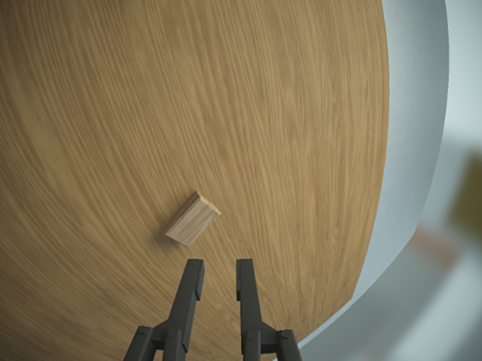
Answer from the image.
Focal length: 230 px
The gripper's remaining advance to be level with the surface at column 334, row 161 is 13.8cm.
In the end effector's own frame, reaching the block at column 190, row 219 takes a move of 2.5cm left, 1.2cm up and 4.0cm forward.
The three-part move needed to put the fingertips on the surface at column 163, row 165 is 4.3cm left, 5.7cm up and 4.1cm forward.
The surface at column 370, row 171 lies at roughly 32.6cm from the camera.
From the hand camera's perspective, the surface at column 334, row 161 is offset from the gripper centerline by 3.4cm up.
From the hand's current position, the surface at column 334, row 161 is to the right.
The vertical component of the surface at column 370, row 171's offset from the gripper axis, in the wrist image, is 0.5cm up.
